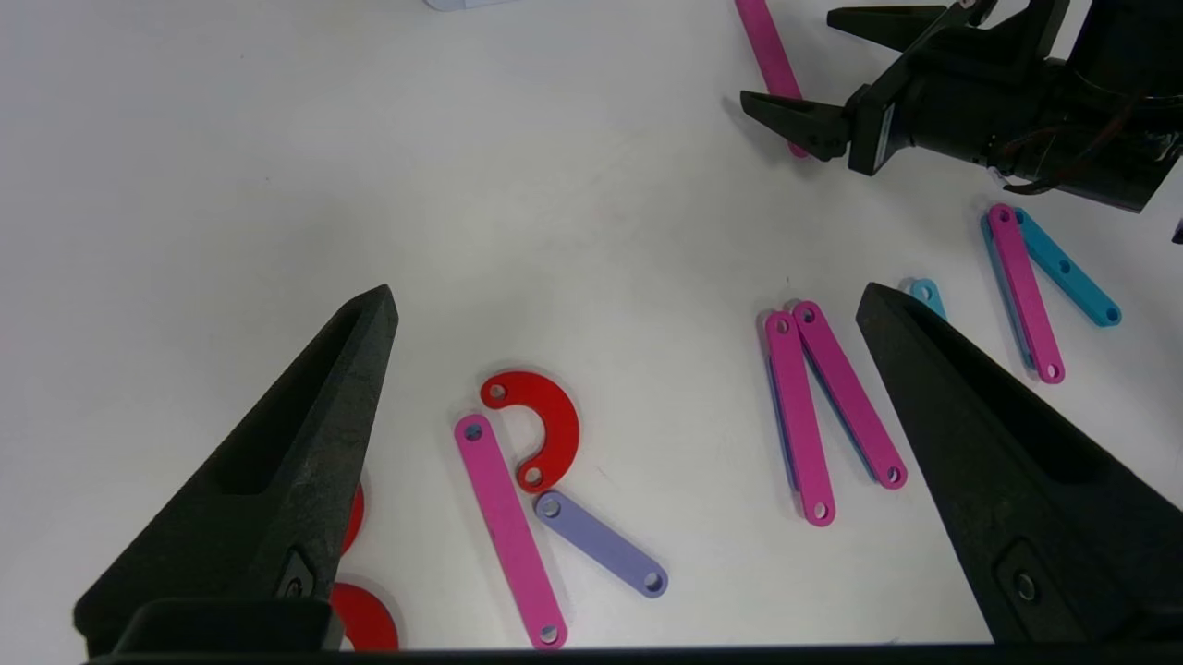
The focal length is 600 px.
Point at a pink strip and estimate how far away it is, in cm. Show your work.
Location: (881, 455)
Edge pixels: (798, 303), (898, 488)
Size in pixels = √((898 - 798)² + (488 - 303)²) = 210 px
Real size ≈ 13.0 cm
Depth = focal length · real size / size in pixels = 600 · 13.0 / 210 = 37.1 cm
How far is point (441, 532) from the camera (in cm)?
31.7
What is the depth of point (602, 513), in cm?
33.7
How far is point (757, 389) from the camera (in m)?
0.369
